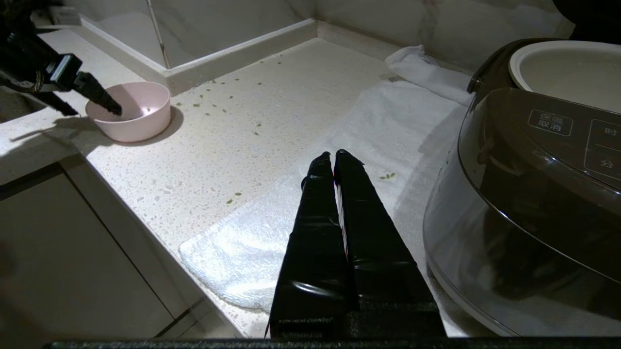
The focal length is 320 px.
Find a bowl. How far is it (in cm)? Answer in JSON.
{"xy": [143, 97], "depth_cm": 54.2}
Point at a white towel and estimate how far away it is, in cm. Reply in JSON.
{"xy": [398, 129], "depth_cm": 51.2}
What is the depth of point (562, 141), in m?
0.187
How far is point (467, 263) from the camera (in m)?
0.239
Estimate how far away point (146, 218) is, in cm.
38.6
